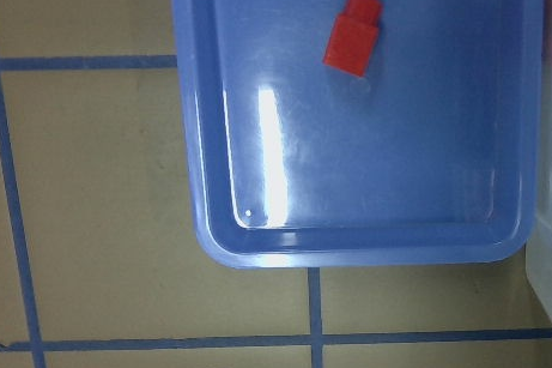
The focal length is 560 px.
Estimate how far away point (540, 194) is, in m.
0.433
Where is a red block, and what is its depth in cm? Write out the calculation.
Location: (356, 31)
Edges: (335, 25), (376, 39)
Span in the image = sqrt((376 - 335)**2 + (39 - 25)**2) = 43 px
Physical span ~ 3.1 cm
Distance = focal length * physical span / span in the image = 560 * 3.1 / 43 = 40.4 cm
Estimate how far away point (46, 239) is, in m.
0.457
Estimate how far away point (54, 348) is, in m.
0.480
